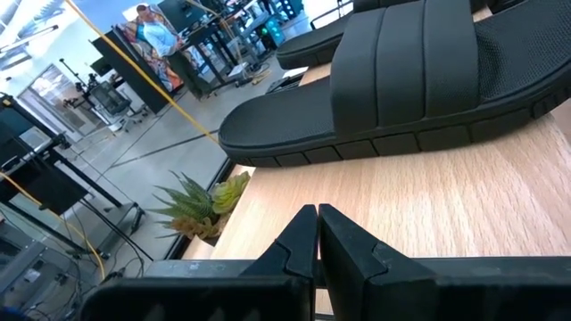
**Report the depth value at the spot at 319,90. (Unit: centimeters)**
22.3

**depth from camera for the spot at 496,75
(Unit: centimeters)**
14.4

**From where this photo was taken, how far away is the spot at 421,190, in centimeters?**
14.7

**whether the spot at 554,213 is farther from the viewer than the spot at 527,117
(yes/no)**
No.

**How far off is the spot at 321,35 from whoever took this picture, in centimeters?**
35.5

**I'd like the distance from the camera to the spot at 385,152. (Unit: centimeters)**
17.1

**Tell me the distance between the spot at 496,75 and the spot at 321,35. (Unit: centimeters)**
24.8

